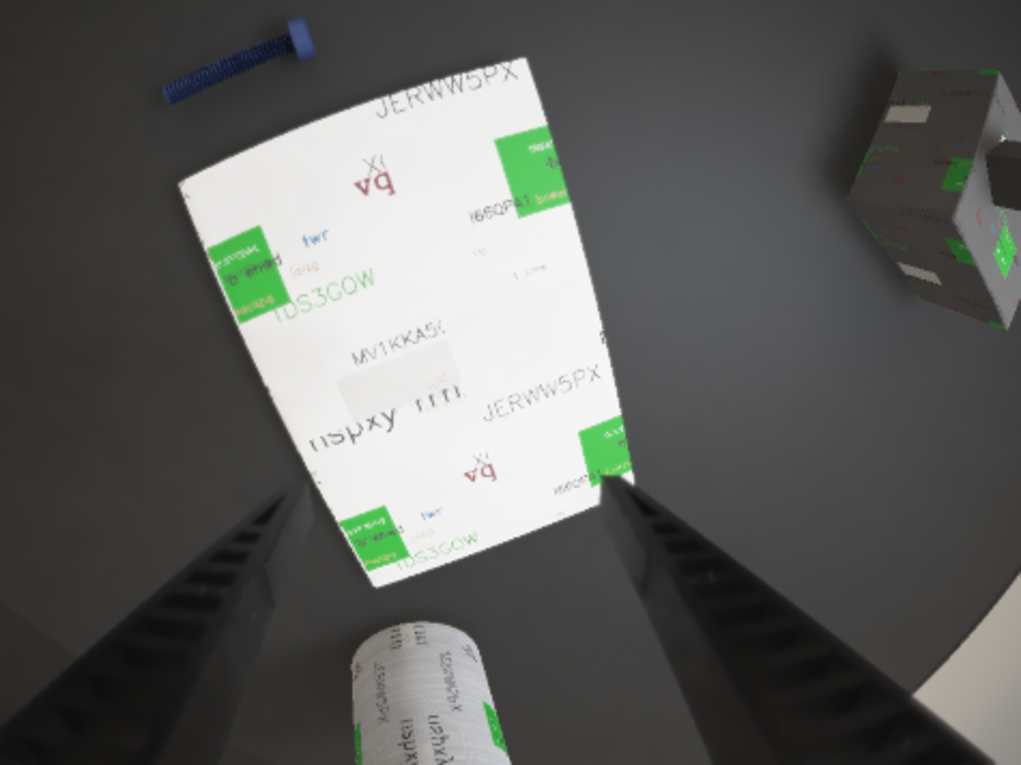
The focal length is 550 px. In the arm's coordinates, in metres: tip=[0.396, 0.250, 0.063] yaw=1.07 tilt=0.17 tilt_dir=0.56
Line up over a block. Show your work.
Block: at (1004, 175)
Going straight down, the gripper lands at: (416, 366)
Offset right in the image ≈ 0.234 m
Offset up in the image ≈ 0.097 m
Image right, in the arm's axes = (cos(yaw), sin(yaw)) = (cos(1.07), sin(1.07)) = (0.480, 0.877)
Image up, in the arm's axes = (-sin(yaw), cos(yaw)) = (-0.877, 0.480)
Move = offset right × image right + offset up × image up = 0.234 × (0.480, 0.877) + 0.097 × (-0.877, 0.480) = (0.027, 0.252) m
Target = tip + move = (0.396, 0.250) + (0.027, 0.252) = (0.423, 0.502) m
Distance to move = √(0.027² + 0.252²) = 0.253 m
Lined up before the move (within 0.02 m)? 0.253 ≥ 0.02, so no
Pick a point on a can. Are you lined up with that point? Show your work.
Can: at (428, 731)
Going straight down, the gripper lands at: (416, 366)
Offset right in the image ≈ -0.009 m (measured in the arm's xy plane; from this camera angle, the point appears right of the landing spot)
Offset up in the image ≈ -0.128 m
Image right, in the arm's axes = (cos(yaw), sin(yaw)) = (cos(1.07), sin(1.07)) = (0.480, 0.877)
Image up, in the arm's axes = (-sin(yaw), cos(yaw)) = (-0.877, 0.480)
Move = offset right × image right + offset up × image up = -0.009 × (0.480, 0.877) + (-0.128) × (-0.877, 0.480) = (0.108, -0.069) m
Target = tip + move = (0.396, 0.250) + (0.108, -0.069) = (0.504, 0.181) m
Distance to move = √(0.108² + (-0.069)²) = 0.128 m
Lined up (within 0.02 m)? 0.128 ≥ 0.02, so no
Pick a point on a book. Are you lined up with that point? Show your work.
Book: at (422, 316)
Going straight down, the gripper lands at: (416, 366)
Offset right in the image ≈ 0.004 m
Offset up in the image ≈ 0.018 m
Image right, in the arm's axes = (cos(yaw), sin(yaw)) = (cos(1.07), sin(1.07)) = (0.480, 0.877)
Image up, in the arm's axes = (-sin(yaw), cos(yaw)) = (-0.877, 0.480)
Move = offset right × image right + offset up × image up = 0.004 × (0.480, 0.877) + 0.018 × (-0.877, 0.480) = (-0.014, 0.012) m
Target = tip + move = (0.396, 0.250) + (-0.014, 0.012) = (0.382, 0.262) m
Distance to move = √((-0.014)² + 0.012²) = 0.018 m
Lined up (within 0.02 m)? 0.018 < 0.02, so yes
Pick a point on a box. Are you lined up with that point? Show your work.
Box: at (944, 192)
Going straight down, the gripper lands at: (416, 366)
Offset right in the image ≈ 0.211 m
Offset up in the image ≈ 0.083 m
Image right, in the arm's axes = (cos(yaw), sin(yaw)) = (cos(1.07), sin(1.07)) = (0.480, 0.877)
Image up, in the arm's axes = (-sin(yaw), cos(yaw)) = (-0.877, 0.480)
Move = offset right × image right + offset up × image up = 0.211 × (0.480, 0.877) + 0.083 × (-0.877, 0.480) = (0.028, 0.225) m
Target = tip + move = (0.396, 0.250) + (0.028, 0.225) = (0.424, 0.475) m
Distance to move = √(0.028² + 0.225²) = 0.227 m
Lined up (within 0.02 m)? 0.227 ≥ 0.02, so no
